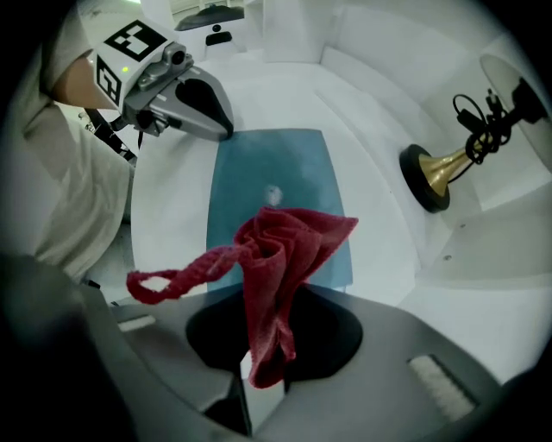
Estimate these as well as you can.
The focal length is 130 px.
Operator: Which one is closer to the lens, the spot at pixel (373, 168) or the spot at pixel (161, 280), in this image?
Robot: spot at pixel (161, 280)
Operator: Find the depth of the spot at pixel (287, 184). Use centimeters. Roughly is fine. Number only.
Robot: 15
Operator: The white table seen at (176, 202) to the spot at pixel (175, 175), how far, in centimeters? Roughly is fine. Number only.
Robot: 4
Operator: I want to know how far the white table seen at (176, 202) is from the camera. Use centimeters. Roughly is fine. Number only.
Robot: 15
